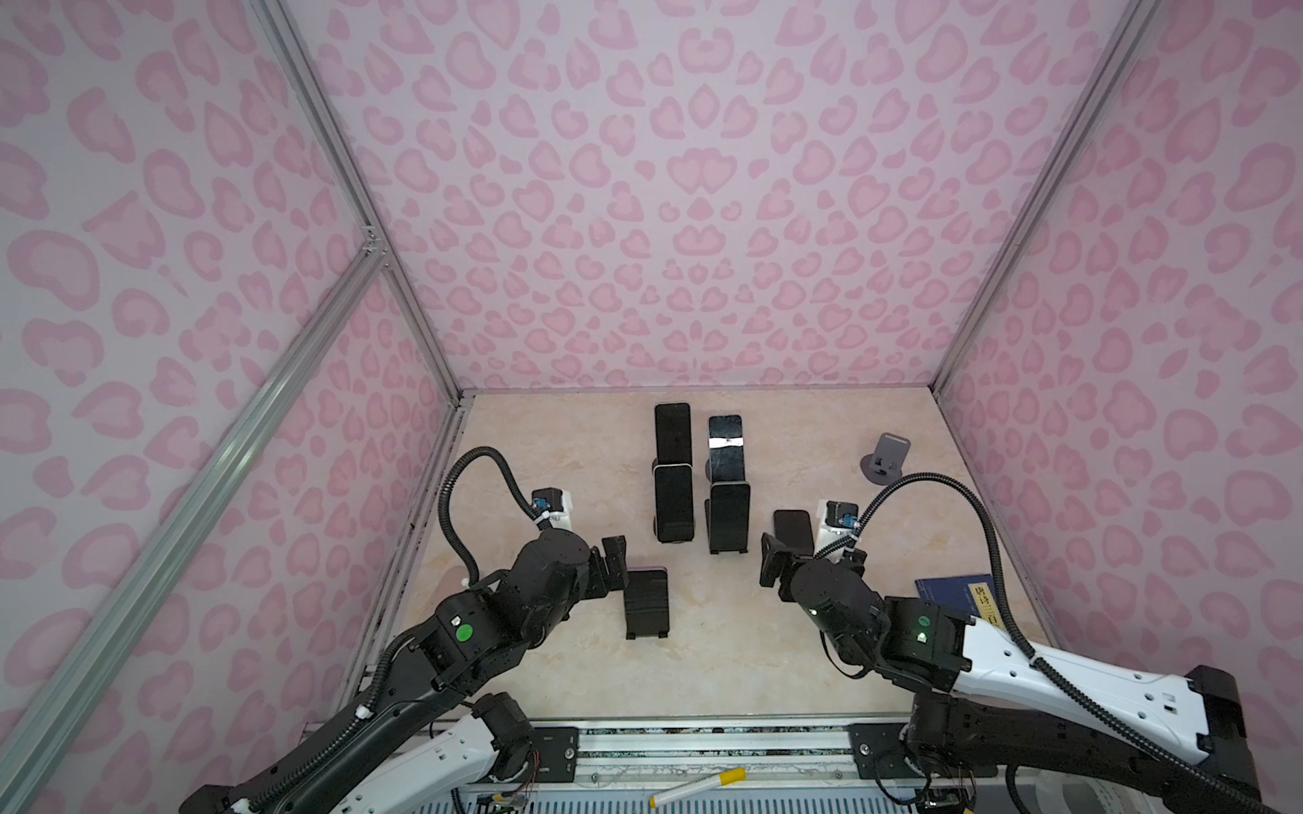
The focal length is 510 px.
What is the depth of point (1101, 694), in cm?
44.7
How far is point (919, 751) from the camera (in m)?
0.655
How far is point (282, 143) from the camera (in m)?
0.731
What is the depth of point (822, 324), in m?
1.132
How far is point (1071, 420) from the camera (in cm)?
88.9
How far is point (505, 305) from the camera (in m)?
1.078
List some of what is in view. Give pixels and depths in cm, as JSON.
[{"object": "front left purple phone", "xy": [645, 595], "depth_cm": 80.4}, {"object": "diagonal aluminium frame bar", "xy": [368, 259], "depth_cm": 89.2}]
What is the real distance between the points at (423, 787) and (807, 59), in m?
1.090
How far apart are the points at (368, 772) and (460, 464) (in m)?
0.280
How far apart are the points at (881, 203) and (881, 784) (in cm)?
94.4
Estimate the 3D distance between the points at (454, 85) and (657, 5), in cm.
32.9
